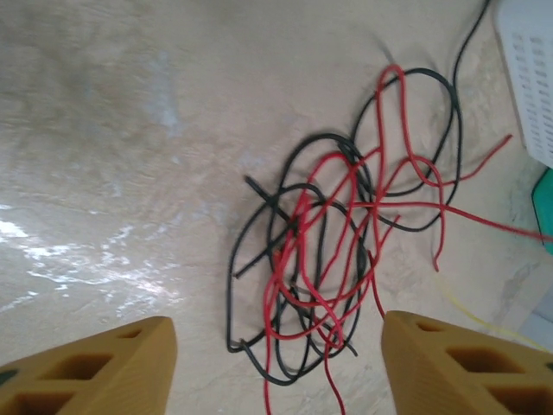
With the gripper as reference, the teal basket located at (x=542, y=194) sits to the right.
Measured along the approach axis, the fingertips are short of the white basket located at (x=523, y=21) by 18.5 centimetres.
The white basket located at (x=523, y=21) lies to the gripper's right.
Depth-wise, along the approach, the teal basket located at (x=542, y=194) lies in front of the fingers by 29.8 centimetres.
